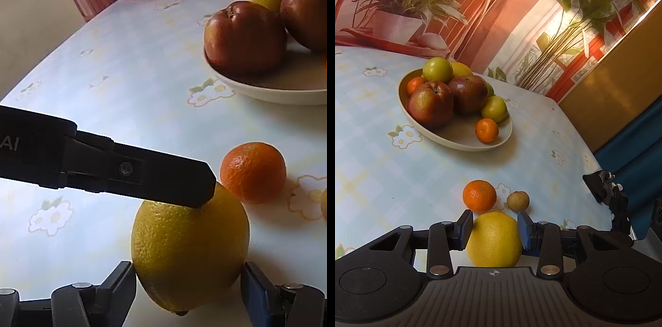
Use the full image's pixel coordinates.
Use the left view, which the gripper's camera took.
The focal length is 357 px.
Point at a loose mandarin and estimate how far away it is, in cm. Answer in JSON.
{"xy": [253, 172], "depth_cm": 18.7}
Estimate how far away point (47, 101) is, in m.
0.411
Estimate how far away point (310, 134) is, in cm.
22.7
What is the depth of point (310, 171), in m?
0.208
